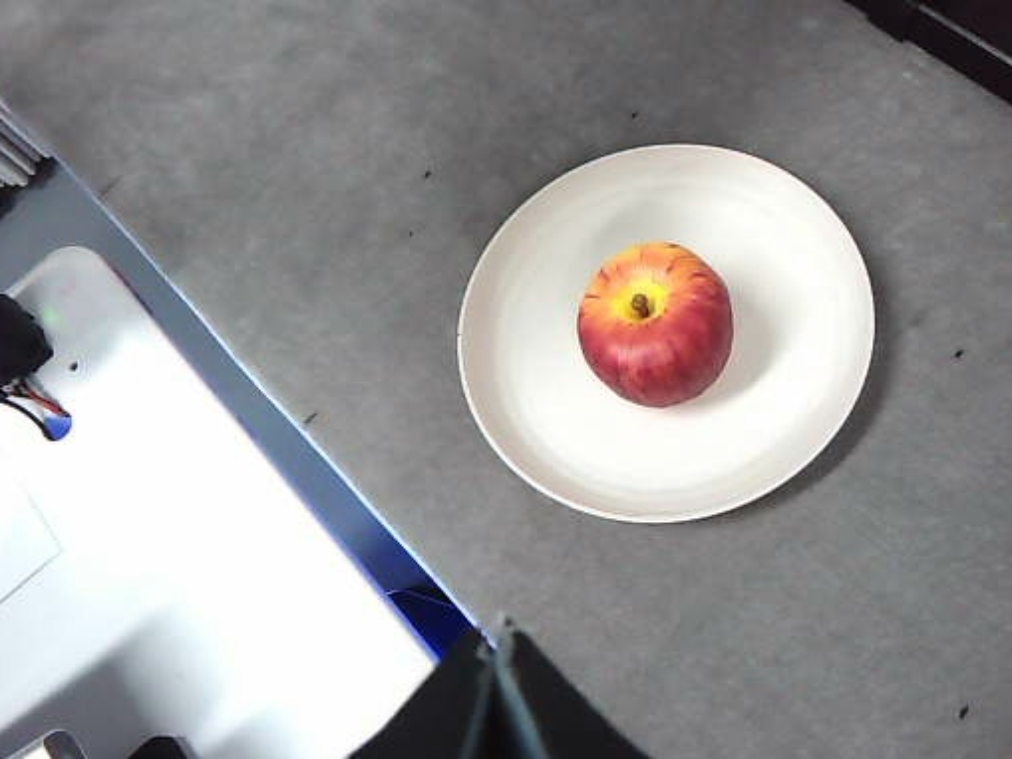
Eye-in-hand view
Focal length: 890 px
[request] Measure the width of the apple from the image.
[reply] 0.072 metres
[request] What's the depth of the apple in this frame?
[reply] 0.394 metres
